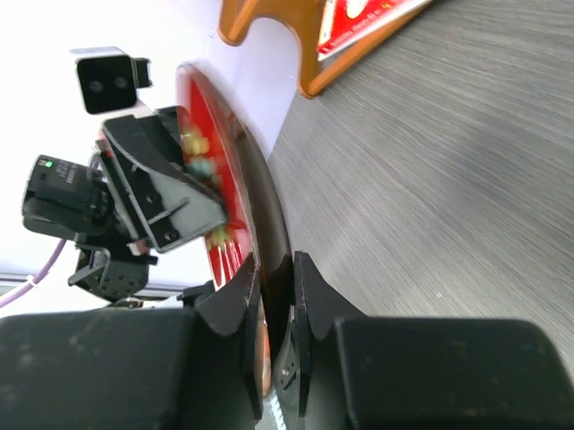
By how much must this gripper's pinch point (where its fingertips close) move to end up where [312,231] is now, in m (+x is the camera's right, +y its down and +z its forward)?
(0.038, 0.007, 0.369)

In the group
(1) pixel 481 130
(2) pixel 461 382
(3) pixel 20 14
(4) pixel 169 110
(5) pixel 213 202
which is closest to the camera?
(2) pixel 461 382

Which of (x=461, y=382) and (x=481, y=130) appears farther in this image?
(x=481, y=130)

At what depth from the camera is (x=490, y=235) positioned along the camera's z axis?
10.85 inches

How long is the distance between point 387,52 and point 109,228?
14.58 inches

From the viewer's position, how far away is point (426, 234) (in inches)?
13.04

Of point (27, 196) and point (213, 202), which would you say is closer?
point (213, 202)

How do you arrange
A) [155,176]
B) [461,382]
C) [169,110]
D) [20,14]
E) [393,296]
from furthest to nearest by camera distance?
[20,14]
[393,296]
[169,110]
[155,176]
[461,382]

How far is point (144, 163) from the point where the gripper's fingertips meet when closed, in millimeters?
126

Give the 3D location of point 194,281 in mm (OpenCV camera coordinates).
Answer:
(-230, 165, 859)

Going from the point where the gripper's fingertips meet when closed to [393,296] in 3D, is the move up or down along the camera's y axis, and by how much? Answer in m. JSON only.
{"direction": "down", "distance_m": 0.066}

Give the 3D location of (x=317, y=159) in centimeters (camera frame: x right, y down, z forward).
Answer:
(4.4, -8.4, 53.9)

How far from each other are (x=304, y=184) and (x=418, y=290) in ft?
0.92

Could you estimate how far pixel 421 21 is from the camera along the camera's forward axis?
0.38 metres

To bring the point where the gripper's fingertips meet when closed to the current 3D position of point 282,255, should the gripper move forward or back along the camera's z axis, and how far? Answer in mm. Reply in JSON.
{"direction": "back", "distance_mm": 38}

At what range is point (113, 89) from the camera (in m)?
0.26

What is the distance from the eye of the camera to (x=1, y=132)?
548 mm

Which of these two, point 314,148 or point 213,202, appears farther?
point 314,148

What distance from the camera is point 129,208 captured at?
0.25 metres

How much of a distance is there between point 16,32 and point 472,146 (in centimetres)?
60.7

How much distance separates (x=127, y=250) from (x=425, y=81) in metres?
0.35

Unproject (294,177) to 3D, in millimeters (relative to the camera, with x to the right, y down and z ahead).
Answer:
(11, -62, 597)

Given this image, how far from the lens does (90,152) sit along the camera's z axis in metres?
0.60

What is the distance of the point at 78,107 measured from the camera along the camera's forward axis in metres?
0.56

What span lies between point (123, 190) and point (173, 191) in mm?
53

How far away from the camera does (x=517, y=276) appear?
252 mm

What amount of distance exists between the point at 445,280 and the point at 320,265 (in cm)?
20.4
